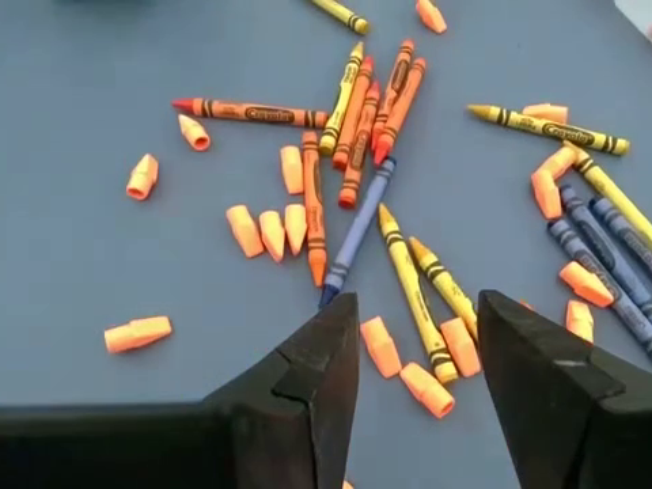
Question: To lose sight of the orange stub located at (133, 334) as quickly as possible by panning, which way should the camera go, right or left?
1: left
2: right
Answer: 2

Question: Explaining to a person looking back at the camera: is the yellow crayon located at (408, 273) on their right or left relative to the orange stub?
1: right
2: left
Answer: 2

